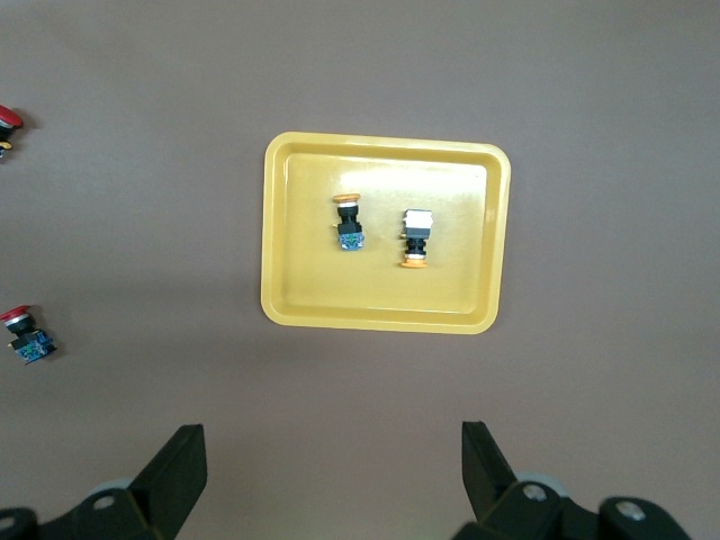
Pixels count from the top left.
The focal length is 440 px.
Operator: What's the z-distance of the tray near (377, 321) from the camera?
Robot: 61.5 cm
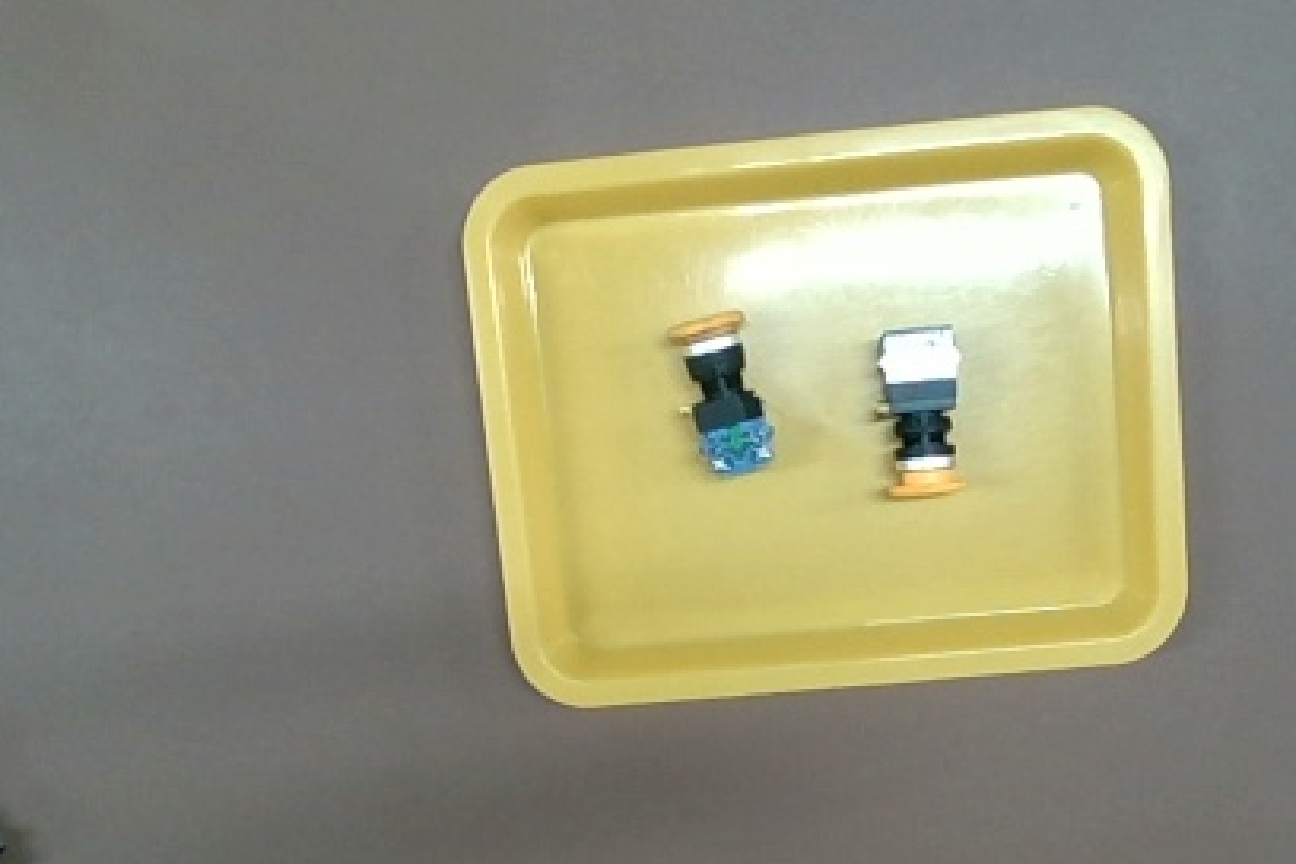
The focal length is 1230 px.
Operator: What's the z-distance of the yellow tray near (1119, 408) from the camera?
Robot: 60.7 cm
